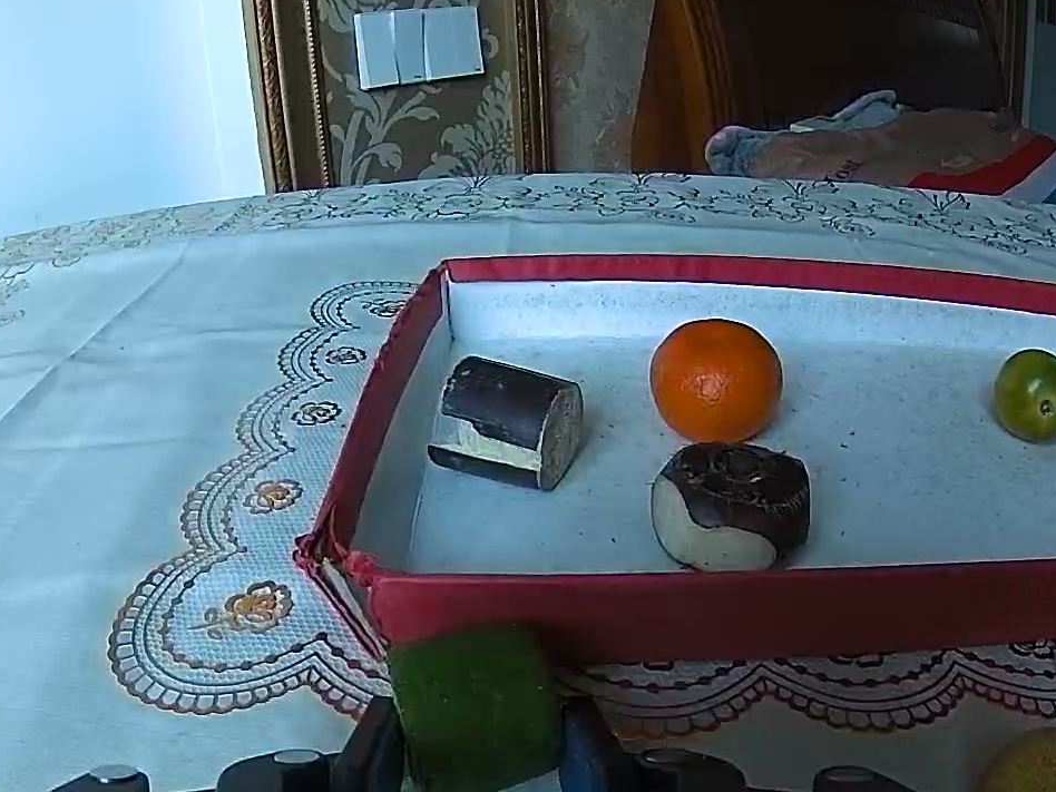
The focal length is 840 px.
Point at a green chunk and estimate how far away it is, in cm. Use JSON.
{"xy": [479, 719], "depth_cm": 14.0}
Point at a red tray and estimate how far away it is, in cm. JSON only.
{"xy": [880, 607], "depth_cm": 16.8}
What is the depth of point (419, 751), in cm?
13.9
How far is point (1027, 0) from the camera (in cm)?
228.3
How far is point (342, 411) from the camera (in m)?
0.297
